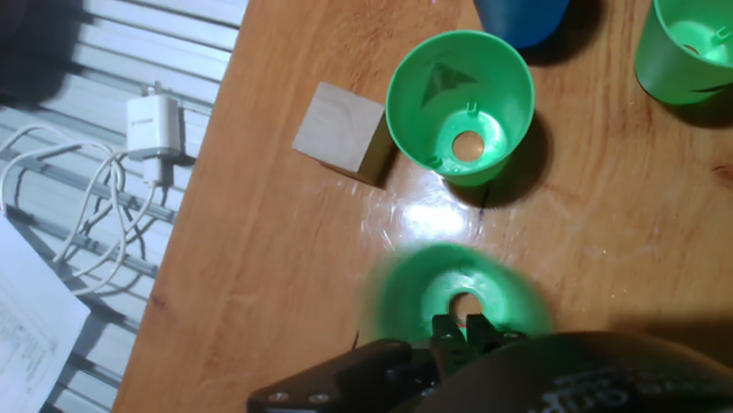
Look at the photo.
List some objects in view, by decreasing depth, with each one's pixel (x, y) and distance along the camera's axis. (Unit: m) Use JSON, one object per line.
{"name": "white paper sheet", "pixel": [41, 321], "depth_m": 0.415}
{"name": "white charger", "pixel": [154, 127], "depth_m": 0.395}
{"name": "wooden cube", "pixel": [347, 132], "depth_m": 0.325}

